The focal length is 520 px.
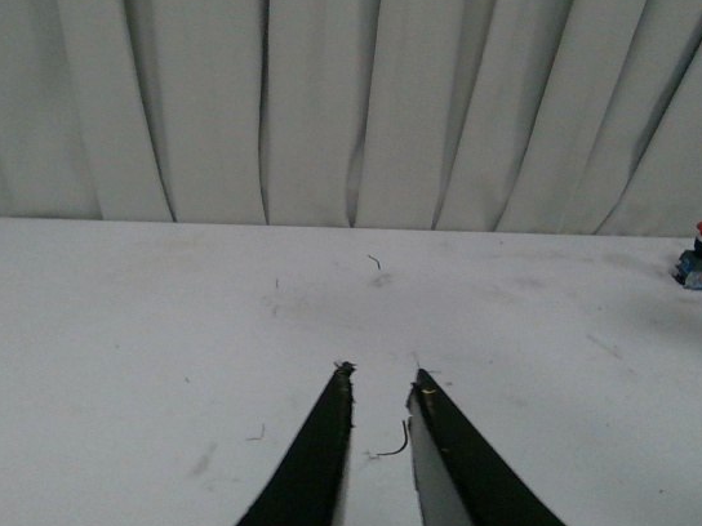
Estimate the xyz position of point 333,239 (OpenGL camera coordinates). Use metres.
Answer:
(-0.023, 0.031, -0.673)

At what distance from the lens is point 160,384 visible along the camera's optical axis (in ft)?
1.43

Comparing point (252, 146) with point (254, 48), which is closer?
point (254, 48)

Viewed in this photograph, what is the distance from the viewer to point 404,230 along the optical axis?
0.70 m

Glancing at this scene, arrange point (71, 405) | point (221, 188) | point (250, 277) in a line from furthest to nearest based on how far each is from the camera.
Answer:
point (221, 188), point (250, 277), point (71, 405)

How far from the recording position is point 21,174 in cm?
62.5

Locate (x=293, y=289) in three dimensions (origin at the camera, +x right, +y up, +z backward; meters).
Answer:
(-0.064, -0.029, -0.570)

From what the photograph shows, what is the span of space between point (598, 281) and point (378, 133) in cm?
31.6

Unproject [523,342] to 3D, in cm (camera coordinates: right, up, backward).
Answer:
(17.1, -7.9, -52.1)

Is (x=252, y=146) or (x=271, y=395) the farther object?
(x=252, y=146)

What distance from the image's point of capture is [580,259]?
669 millimetres

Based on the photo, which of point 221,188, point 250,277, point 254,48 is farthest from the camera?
point 221,188

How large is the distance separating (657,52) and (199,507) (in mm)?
625

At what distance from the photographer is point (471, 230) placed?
0.71 meters

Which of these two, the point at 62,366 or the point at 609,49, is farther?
the point at 609,49

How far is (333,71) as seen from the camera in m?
0.56

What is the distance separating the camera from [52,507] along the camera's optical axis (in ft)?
1.09

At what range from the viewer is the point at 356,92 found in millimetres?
574

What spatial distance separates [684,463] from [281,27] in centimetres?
52.9

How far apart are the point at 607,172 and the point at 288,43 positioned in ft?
1.38

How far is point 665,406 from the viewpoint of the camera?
0.46 metres

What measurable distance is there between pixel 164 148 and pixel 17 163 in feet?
0.61

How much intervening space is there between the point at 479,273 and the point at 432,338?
142 millimetres
